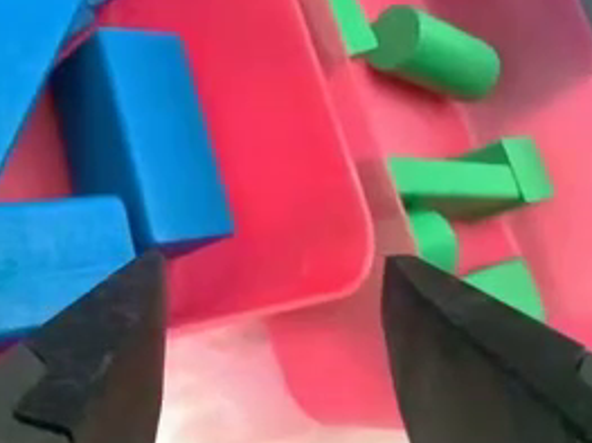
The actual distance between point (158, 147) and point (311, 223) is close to 44 millimetres.
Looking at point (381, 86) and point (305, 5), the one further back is point (381, 86).
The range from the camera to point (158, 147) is 189 millimetres.
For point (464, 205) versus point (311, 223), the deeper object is point (464, 205).
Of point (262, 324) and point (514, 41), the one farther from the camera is point (514, 41).
